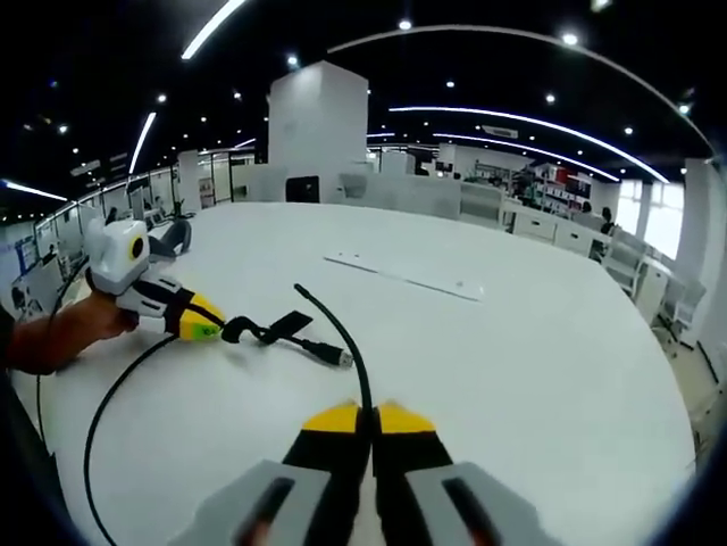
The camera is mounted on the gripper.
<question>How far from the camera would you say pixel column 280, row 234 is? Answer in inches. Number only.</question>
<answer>25.1</answer>
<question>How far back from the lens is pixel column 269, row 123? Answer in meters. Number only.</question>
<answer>2.576</answer>
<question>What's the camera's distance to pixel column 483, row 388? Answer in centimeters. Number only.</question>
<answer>18.6</answer>
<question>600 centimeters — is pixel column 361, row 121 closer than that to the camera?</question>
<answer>Yep</answer>
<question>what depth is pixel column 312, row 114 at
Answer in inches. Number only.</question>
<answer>89.4</answer>
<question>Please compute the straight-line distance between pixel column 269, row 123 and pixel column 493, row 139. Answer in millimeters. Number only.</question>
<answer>5299</answer>
